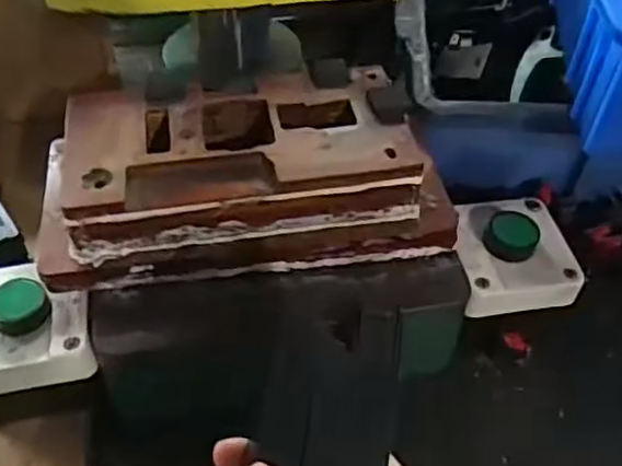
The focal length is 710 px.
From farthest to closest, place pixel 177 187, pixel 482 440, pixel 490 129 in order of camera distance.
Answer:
1. pixel 490 129
2. pixel 482 440
3. pixel 177 187

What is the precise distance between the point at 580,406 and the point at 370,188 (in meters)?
0.174

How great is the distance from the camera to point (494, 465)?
0.376 meters

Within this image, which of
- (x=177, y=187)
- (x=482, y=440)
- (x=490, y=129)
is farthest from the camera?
(x=490, y=129)

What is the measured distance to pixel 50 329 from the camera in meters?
0.362

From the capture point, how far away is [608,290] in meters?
0.446

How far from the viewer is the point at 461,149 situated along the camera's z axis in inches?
17.38

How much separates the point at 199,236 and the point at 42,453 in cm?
14.3

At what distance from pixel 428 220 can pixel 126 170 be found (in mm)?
159

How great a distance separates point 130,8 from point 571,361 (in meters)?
0.309

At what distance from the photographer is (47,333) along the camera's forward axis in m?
0.362

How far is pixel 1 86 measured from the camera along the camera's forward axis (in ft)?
1.684

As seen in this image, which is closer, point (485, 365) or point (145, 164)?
point (145, 164)

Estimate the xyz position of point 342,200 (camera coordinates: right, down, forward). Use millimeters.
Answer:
(16, -16, 363)

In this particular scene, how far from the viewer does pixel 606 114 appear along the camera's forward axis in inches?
14.42

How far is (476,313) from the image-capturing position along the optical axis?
39.0 centimetres

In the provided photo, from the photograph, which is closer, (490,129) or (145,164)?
(145,164)

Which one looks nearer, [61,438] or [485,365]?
[61,438]

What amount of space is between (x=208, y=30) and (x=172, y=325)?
0.219 metres

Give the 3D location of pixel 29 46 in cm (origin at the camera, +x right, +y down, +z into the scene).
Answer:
(-20.1, -13.3, 50.4)

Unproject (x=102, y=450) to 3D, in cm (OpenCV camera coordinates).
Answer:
(-10.8, 11.2, 36.6)

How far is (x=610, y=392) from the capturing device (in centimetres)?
40.6

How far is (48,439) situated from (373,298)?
188mm
